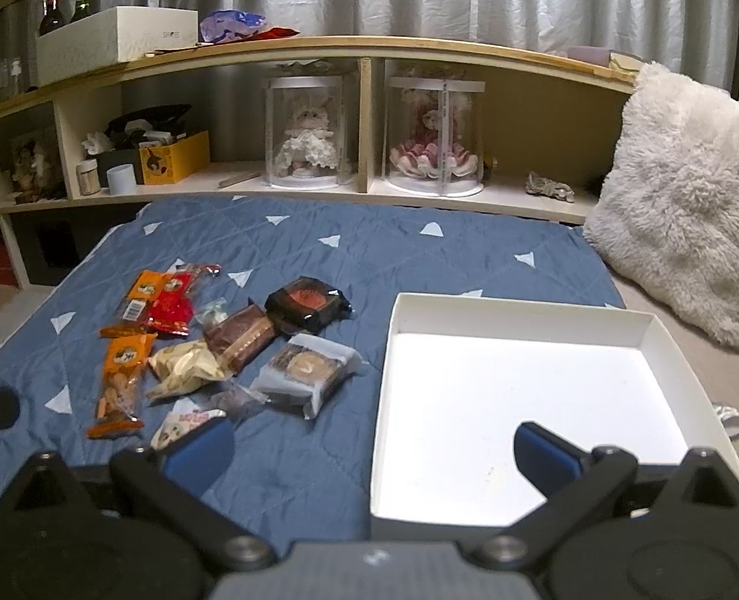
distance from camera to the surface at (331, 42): 63.3 centimeters
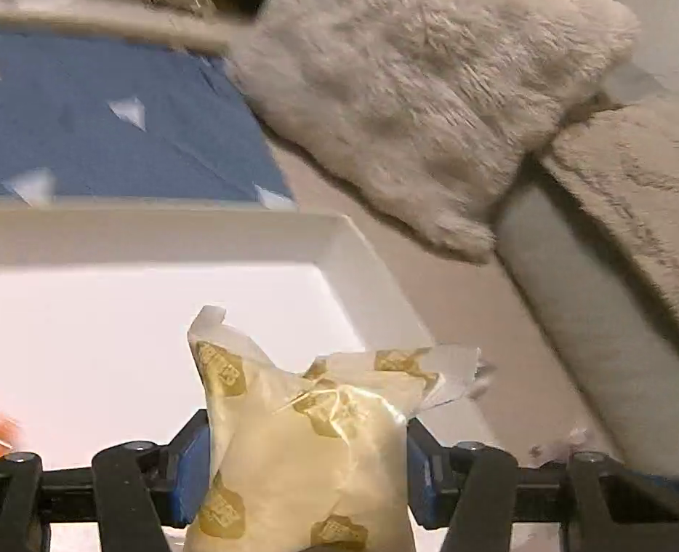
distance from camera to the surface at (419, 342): 36.4 centimeters
